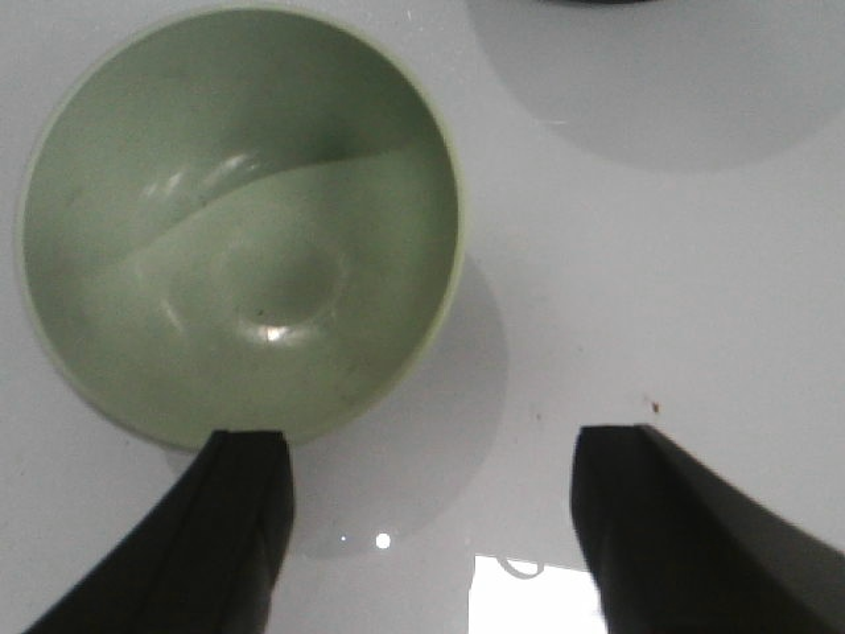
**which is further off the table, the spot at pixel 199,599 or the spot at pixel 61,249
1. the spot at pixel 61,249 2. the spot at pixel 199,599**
2

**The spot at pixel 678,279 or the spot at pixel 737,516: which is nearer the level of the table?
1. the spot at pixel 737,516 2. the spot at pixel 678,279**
2

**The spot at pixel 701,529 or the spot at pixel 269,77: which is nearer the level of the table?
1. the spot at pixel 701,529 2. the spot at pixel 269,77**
2

